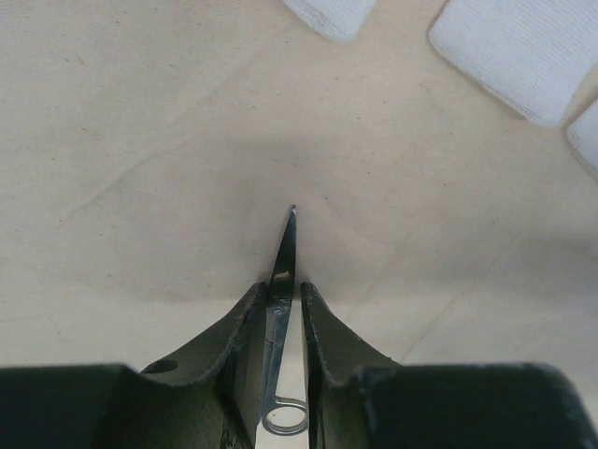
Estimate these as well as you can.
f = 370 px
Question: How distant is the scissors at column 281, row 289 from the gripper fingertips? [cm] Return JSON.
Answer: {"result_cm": 0.2}

